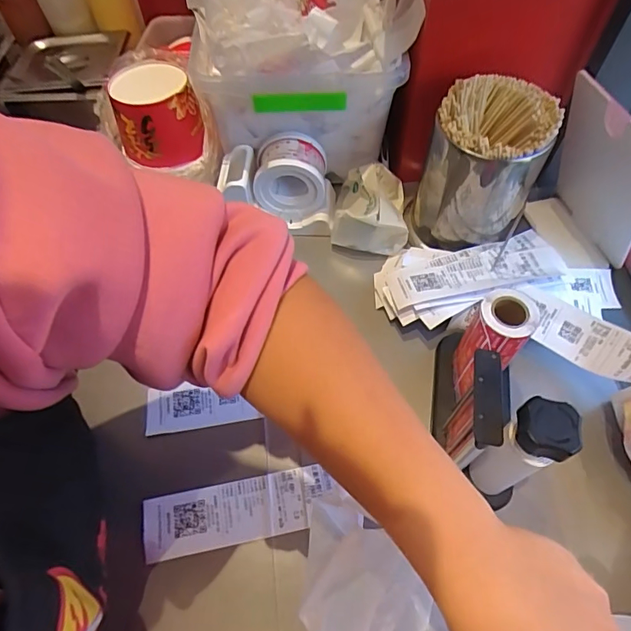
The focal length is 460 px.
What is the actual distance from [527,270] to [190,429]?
41.5 centimetres

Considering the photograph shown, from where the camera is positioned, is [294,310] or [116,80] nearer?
[294,310]

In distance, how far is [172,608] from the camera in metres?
0.40

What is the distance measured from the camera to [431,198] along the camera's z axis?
22.24 inches

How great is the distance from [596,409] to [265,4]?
0.55 metres

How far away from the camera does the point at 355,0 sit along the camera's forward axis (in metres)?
0.53

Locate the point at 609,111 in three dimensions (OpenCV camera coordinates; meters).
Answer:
(0.296, -0.205, 0.450)

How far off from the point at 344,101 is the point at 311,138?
65 millimetres

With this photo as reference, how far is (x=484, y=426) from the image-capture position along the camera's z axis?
1.093ft

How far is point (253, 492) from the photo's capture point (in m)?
0.45

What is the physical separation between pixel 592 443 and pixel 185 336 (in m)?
0.43

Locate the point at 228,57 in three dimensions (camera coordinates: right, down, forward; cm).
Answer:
(-9.1, -26.8, 46.6)

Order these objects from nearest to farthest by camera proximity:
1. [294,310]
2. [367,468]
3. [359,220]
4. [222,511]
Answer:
[367,468] → [294,310] → [222,511] → [359,220]

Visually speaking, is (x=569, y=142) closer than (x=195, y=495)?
No

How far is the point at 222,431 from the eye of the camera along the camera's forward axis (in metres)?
0.48

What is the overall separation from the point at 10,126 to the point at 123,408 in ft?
1.12

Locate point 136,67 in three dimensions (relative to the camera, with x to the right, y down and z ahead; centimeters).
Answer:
(-24.6, -34.1, 61.6)

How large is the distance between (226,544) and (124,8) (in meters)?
0.82

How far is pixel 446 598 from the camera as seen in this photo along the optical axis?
21.5 centimetres

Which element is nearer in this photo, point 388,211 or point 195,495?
point 195,495

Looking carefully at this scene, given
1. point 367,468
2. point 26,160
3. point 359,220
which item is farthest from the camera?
point 359,220

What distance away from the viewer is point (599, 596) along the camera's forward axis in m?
0.22

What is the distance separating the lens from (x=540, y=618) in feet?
0.67
